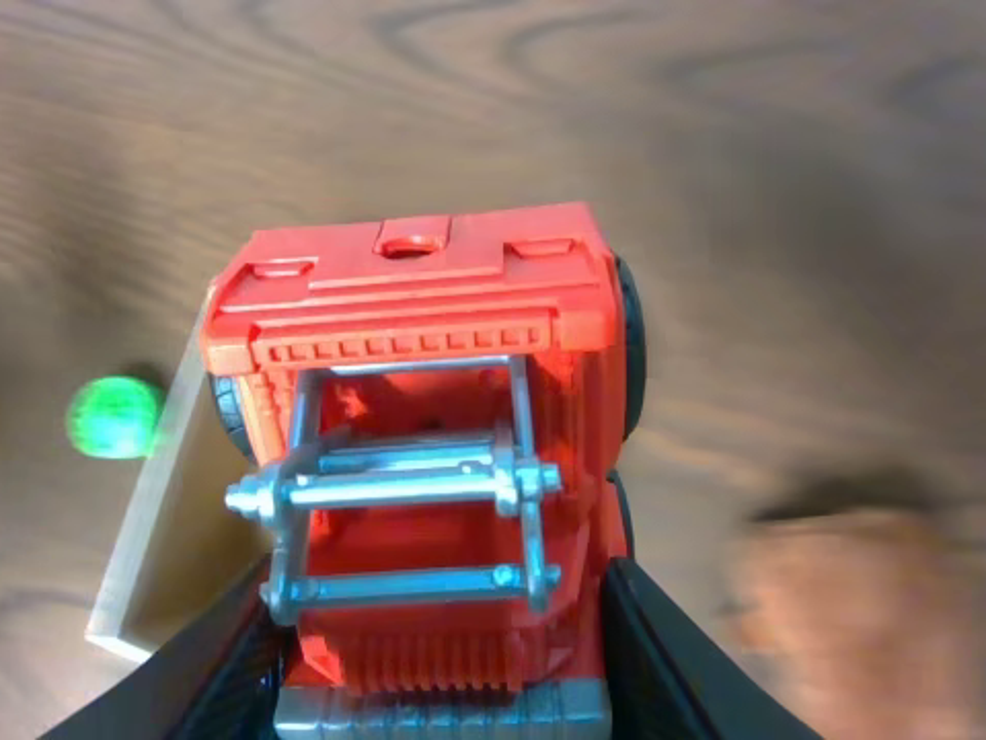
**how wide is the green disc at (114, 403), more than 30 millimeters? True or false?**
true

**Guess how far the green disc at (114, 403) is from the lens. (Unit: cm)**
approx. 42.0 centimeters

